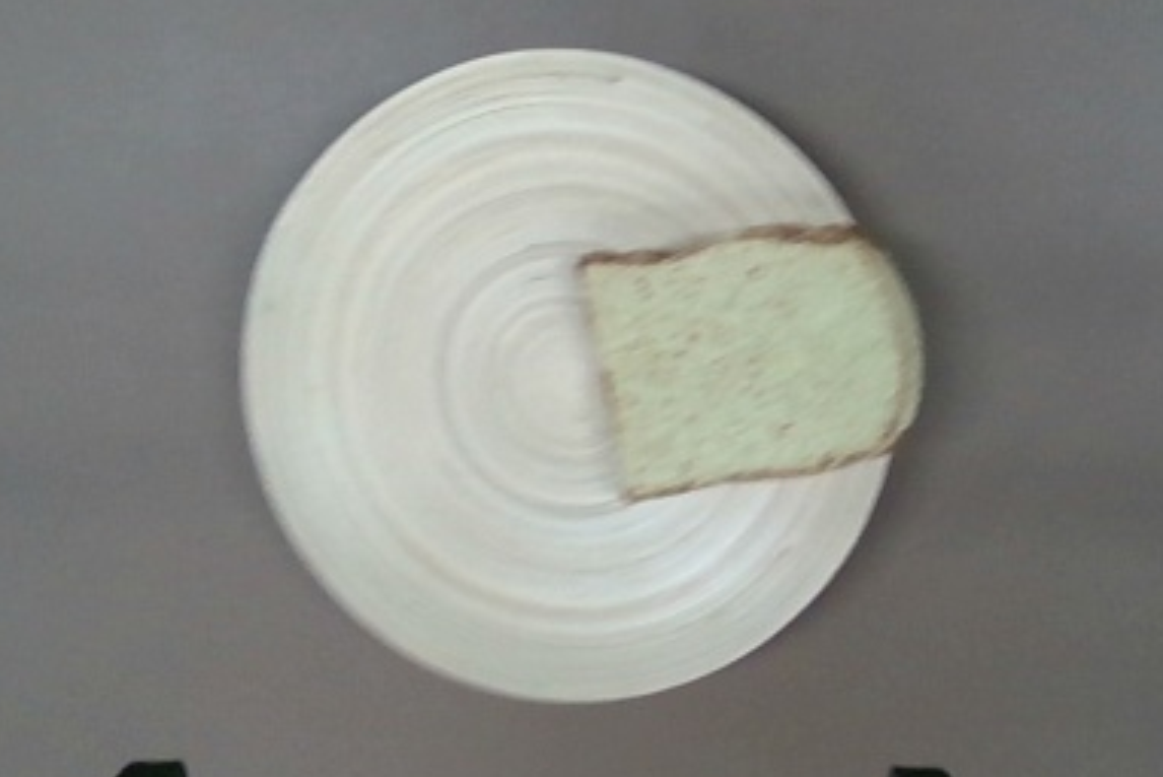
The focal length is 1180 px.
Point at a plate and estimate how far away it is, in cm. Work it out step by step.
Location: (424, 391)
Opposite edges: (507, 53), (603, 698)
Size in pixels = sqrt((603 - 507)^2 + (698 - 53)^2) = 652 px
Actual size ≈ 30.8 cm
Depth = focal length * actual size / size in pixels = 1180 * 30.8 / 652 = 55.7 cm
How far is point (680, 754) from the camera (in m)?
0.609
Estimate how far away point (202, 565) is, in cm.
62.5
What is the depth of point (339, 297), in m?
0.564
